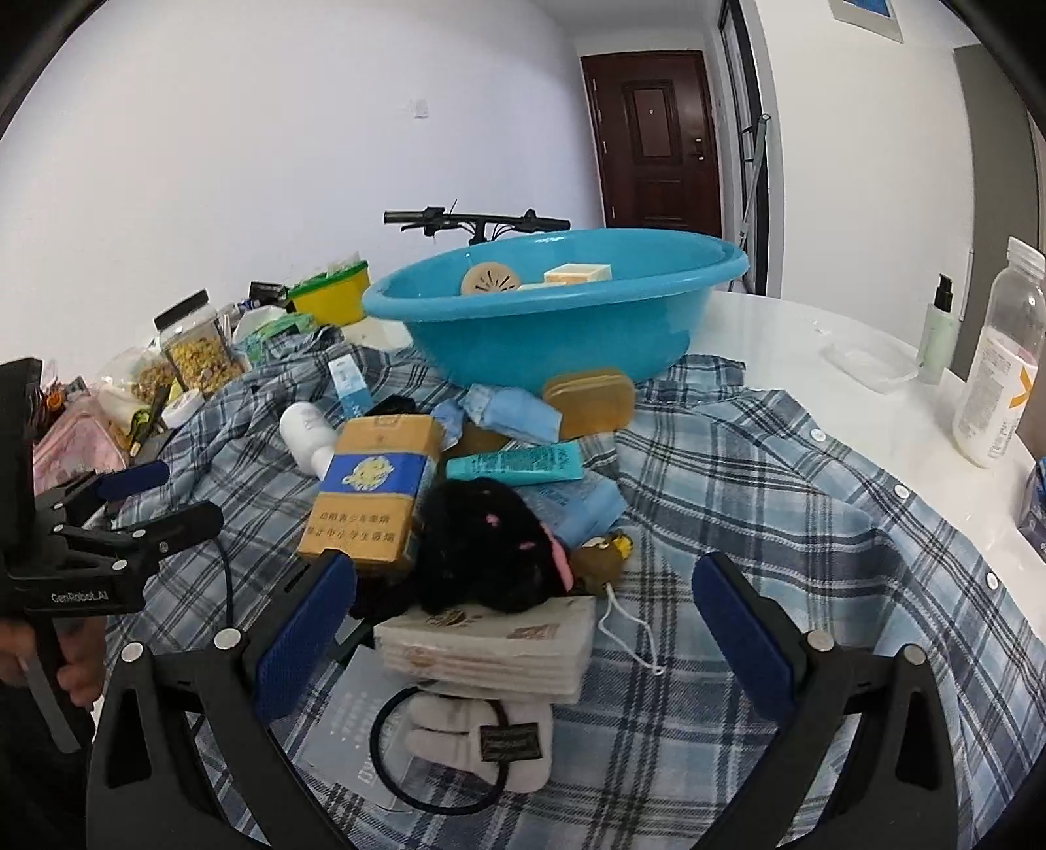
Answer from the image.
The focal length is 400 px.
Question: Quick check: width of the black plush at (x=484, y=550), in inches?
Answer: 2 inches

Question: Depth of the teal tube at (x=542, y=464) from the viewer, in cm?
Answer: 20 centimeters

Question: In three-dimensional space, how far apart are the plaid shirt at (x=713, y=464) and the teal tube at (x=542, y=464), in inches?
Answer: 4 inches

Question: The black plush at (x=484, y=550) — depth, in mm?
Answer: 148 millimeters

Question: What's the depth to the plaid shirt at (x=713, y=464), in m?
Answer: 0.23 meters

